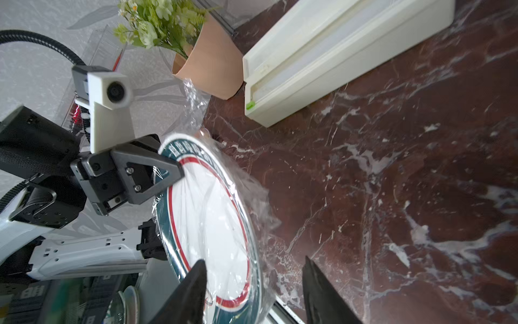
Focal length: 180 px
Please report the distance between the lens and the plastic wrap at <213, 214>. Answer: 17.9 cm.
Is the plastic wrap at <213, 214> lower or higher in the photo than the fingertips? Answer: Higher.
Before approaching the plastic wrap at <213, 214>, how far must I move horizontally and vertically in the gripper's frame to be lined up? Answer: 4.0 cm left, 3.4 cm down.
